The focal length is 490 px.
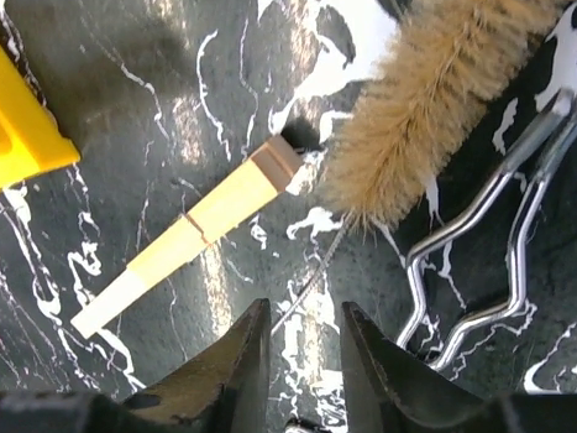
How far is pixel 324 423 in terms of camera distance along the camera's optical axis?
221 millimetres

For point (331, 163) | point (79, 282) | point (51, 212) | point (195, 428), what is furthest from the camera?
point (79, 282)

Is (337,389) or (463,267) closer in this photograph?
(463,267)

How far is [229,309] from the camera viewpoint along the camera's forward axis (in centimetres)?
20.6

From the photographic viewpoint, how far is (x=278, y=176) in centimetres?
14.0

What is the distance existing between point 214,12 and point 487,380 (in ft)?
0.480

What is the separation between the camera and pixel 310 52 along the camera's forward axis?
13.1 centimetres

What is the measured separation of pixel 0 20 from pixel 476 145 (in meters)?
0.165

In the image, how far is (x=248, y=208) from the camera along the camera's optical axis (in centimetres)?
14.6

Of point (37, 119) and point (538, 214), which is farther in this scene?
point (37, 119)

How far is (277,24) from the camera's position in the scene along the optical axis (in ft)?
0.430

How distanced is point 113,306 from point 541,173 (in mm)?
195

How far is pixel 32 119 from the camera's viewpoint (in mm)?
186

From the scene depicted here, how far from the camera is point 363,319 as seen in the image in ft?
0.392

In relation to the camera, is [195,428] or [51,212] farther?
[51,212]

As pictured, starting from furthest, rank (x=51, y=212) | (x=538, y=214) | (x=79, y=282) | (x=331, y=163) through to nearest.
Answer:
(x=79, y=282), (x=51, y=212), (x=331, y=163), (x=538, y=214)

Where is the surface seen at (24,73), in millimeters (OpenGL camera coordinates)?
(-98, 53, -185)

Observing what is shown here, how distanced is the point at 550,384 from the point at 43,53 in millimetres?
206

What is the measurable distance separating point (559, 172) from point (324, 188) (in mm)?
66

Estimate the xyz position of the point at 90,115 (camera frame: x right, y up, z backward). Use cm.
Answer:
(-7.2, 3.6, -18.1)

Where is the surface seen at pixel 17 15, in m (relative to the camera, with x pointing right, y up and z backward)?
(-0.092, 0.068, -0.171)

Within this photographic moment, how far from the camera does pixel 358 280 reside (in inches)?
6.49

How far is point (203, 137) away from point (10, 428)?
0.137m
